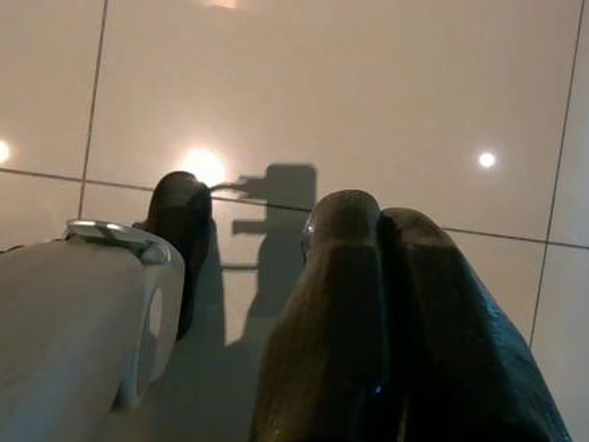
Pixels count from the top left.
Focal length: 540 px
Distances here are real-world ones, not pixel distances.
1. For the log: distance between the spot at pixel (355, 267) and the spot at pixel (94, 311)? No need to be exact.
Close to 16 centimeters.
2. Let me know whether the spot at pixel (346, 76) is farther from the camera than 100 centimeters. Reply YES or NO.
NO.
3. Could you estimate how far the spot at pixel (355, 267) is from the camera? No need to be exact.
Around 7 centimeters.
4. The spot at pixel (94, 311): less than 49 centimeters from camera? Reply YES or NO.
YES.
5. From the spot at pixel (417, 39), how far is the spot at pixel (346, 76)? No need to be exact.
Around 10 centimeters.
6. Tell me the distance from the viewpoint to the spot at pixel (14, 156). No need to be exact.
Close to 63 centimeters.
